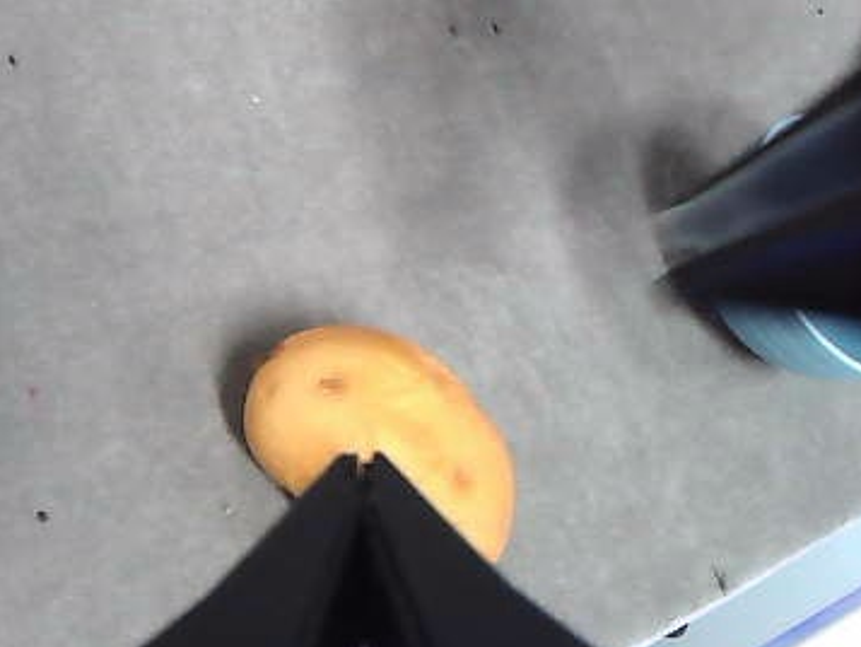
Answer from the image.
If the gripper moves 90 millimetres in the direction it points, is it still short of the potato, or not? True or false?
true
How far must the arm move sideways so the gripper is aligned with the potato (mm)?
left by 8
